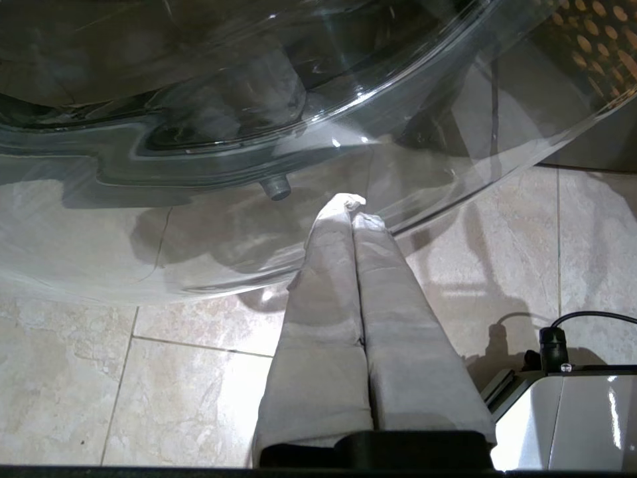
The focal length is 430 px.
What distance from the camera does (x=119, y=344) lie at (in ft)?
2.317

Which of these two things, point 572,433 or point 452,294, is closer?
point 572,433

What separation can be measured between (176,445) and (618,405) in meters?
0.598

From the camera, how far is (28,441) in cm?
66.2

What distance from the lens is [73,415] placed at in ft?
2.210

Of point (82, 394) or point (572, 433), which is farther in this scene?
point (82, 394)

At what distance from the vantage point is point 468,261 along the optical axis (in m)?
0.774

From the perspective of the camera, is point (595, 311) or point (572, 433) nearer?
point (572, 433)

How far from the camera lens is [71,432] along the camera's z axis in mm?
667

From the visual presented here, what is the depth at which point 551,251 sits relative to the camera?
77.4 centimetres

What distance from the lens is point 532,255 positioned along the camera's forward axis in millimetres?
774

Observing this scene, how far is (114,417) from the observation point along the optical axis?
675 mm

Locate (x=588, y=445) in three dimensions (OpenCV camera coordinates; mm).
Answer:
(288, 221, 461)

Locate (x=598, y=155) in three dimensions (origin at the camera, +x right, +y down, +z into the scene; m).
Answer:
(0.462, -0.139, 0.719)

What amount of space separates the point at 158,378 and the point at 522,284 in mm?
640

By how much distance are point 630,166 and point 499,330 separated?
36.5cm

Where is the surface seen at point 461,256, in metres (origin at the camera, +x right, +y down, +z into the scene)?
(0.253, 0.031, 0.775)

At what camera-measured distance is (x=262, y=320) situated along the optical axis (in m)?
0.734

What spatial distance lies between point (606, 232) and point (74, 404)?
953mm

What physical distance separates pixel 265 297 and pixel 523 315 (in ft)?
1.471

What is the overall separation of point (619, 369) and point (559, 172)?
0.425m
